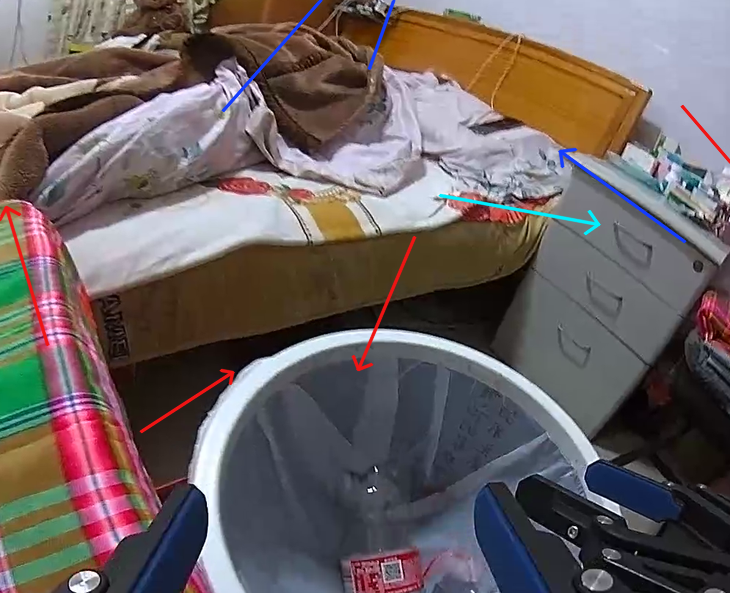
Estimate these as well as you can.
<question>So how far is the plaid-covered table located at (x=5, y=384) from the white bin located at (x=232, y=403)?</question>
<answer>141mm</answer>
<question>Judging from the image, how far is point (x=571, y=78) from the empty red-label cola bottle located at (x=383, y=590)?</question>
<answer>1413mm</answer>
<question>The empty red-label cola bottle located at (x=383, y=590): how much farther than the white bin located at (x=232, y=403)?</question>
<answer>37mm</answer>
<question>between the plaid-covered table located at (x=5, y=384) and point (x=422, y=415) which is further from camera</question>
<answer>point (x=422, y=415)</answer>
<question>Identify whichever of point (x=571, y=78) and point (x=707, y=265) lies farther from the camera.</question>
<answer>point (x=571, y=78)</answer>
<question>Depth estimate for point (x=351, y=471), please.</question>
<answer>329mm</answer>
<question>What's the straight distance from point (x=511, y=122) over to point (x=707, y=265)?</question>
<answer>681mm</answer>
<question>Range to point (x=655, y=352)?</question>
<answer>813mm</answer>
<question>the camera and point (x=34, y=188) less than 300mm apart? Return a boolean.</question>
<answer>false</answer>
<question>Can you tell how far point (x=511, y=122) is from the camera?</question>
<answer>1173mm</answer>
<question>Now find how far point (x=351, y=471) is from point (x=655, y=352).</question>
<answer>795mm</answer>
